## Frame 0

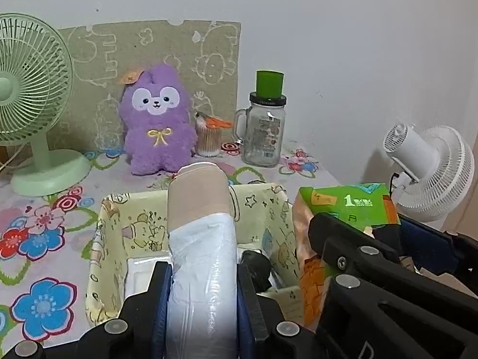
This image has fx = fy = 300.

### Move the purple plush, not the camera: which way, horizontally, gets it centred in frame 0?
right

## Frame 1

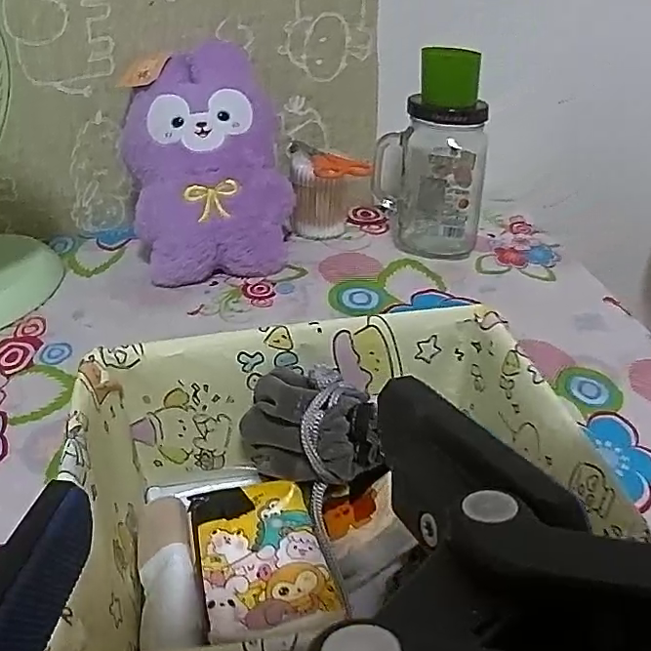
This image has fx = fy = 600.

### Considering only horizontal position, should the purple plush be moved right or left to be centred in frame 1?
right

